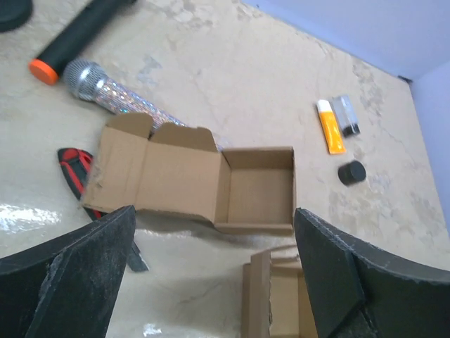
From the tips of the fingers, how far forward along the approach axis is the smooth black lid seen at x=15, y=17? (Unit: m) That'd be 0.311 metres.
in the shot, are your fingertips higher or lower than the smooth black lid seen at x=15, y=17 The fingertips are lower in the shot.
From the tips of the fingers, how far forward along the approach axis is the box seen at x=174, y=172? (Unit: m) That'd be 0.163 metres.
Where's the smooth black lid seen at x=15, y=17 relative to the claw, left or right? Should be left.
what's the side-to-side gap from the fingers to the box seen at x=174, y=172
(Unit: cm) 6.5 centimetres left, roughly.
